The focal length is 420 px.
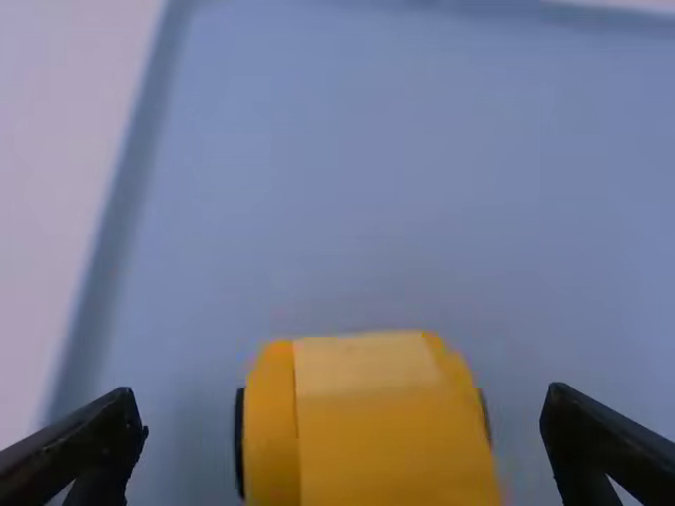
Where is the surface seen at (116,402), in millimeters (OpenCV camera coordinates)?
(-47, 30, 86)

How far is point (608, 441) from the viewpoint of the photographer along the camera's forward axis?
0.072 m

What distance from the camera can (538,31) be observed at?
7.96 inches

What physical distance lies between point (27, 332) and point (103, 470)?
69mm

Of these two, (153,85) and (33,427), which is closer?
(33,427)

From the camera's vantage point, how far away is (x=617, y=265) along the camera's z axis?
15.5 cm

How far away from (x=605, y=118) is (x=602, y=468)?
0.545ft

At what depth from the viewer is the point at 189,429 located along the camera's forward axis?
120 millimetres

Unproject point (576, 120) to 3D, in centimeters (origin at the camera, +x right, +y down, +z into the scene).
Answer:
(10.5, -6.1, 18.2)

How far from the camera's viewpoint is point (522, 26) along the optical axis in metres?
0.202

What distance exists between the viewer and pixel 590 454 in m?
0.077

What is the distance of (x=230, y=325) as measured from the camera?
0.133 m

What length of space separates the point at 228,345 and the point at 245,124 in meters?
0.087

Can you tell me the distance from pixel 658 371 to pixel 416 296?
0.086m

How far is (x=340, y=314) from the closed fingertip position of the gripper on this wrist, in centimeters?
4.5

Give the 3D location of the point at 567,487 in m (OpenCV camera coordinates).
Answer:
(0.047, 0.047, 0.084)

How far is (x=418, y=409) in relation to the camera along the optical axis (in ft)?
0.269

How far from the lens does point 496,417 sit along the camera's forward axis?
12.9 cm

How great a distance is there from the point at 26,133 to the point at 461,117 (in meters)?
0.172

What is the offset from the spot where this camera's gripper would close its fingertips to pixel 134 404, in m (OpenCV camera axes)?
(-0.048, -0.001, -0.001)

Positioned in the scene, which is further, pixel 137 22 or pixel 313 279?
pixel 137 22

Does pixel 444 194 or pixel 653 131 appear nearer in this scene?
pixel 444 194

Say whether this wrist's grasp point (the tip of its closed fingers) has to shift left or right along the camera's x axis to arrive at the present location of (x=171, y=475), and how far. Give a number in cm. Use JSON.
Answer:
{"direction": "left", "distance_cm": 4.8}

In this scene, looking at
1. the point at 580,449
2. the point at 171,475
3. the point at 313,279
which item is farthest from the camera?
the point at 313,279

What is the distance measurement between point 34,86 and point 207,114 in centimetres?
7.0

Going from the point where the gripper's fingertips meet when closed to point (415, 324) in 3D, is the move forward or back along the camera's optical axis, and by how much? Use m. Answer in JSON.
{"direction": "forward", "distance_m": 0.043}

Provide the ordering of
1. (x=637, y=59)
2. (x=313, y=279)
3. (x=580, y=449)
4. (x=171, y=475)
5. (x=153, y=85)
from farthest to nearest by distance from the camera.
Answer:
(x=637, y=59), (x=153, y=85), (x=313, y=279), (x=171, y=475), (x=580, y=449)
